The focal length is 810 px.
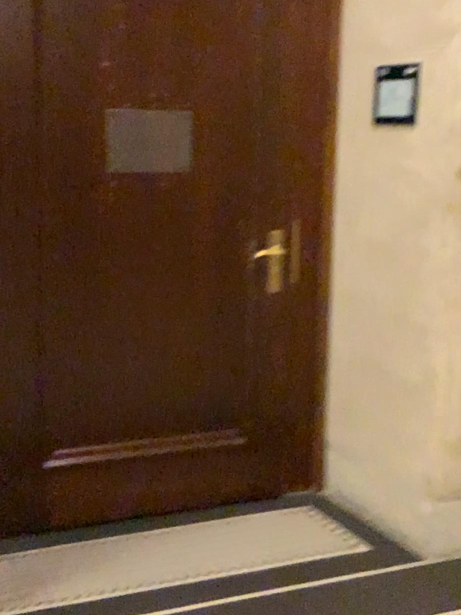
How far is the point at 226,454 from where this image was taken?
10.6 feet

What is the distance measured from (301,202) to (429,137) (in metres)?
0.61

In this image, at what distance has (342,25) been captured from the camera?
296cm

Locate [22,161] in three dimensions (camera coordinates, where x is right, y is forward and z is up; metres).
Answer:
(-0.70, 2.68, 0.49)

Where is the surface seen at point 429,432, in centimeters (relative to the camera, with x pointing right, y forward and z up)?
(69, 287, -43)

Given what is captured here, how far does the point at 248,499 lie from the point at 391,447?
2.11ft

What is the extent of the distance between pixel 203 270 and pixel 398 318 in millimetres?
731

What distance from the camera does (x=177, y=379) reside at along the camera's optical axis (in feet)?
10.1

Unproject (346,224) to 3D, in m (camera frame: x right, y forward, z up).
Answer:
(0.44, 3.09, 0.32)

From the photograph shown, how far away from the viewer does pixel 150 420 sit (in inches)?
120

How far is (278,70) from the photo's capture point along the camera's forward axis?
2948 mm

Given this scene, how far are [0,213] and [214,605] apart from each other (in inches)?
56.6

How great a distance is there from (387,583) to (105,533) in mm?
1011

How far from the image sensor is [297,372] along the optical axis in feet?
10.7

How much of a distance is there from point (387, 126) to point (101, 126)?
1.01 meters

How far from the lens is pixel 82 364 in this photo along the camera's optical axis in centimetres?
292

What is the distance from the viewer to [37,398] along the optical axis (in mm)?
2885

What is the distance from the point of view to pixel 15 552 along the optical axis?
2.86 metres
